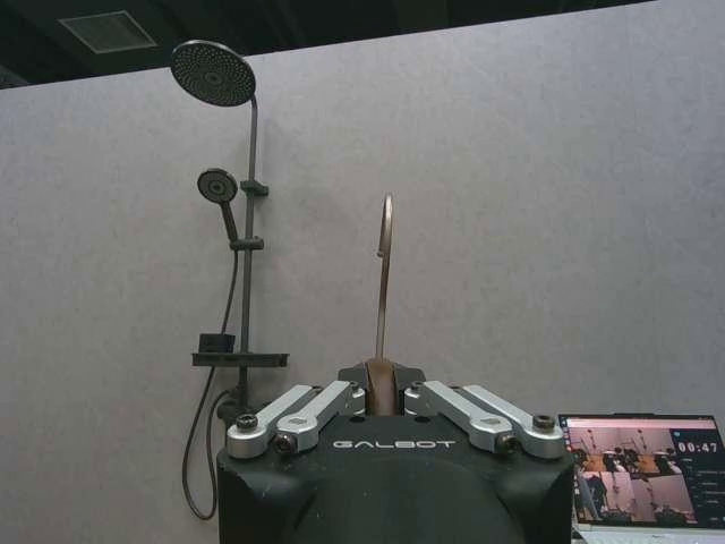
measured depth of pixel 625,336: 113.0 centimetres
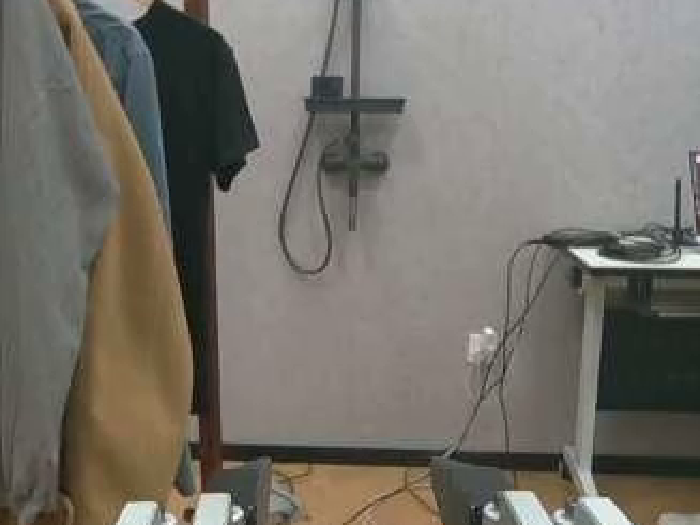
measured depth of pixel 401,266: 238.6 centimetres
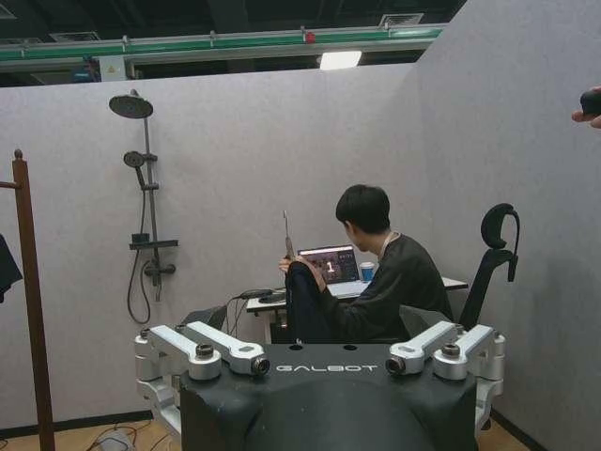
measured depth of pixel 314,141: 228.0 centimetres
